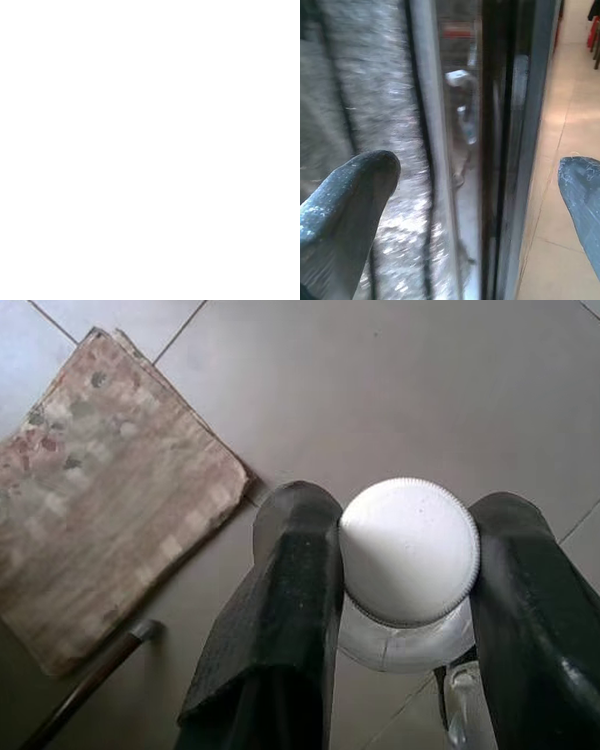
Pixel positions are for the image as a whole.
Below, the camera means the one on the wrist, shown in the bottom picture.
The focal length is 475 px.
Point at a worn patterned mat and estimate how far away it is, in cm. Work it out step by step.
Pixel: (100, 501)
Opposite edges: (15, 433), (158, 579)
Size in pixels = √((158 − 15)² + (579 − 433)²) = 204 px
True size ≈ 29.7 cm
Distance from the camera = focal length × true size / size in pixels = 475 × 29.7 / 204 = 69.2 cm
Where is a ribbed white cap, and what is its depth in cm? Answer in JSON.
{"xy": [408, 548], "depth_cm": 8.4}
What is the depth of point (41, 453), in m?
0.680
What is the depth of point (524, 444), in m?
0.638
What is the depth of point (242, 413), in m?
0.663
